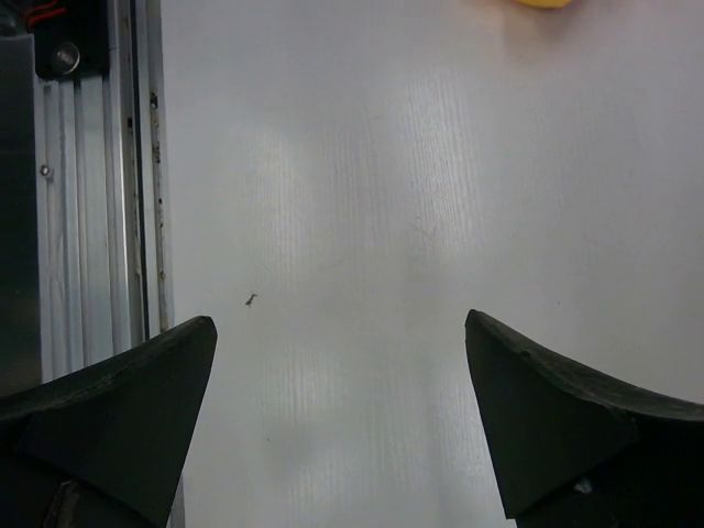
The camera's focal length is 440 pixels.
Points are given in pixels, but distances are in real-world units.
point-to-point distance point (229, 463)–point (264, 144): 27.0 centimetres
less depth (point (229, 463) vs point (43, 416)): Point (43, 416)
true distance point (655, 217) to point (405, 58): 23.0 centimetres
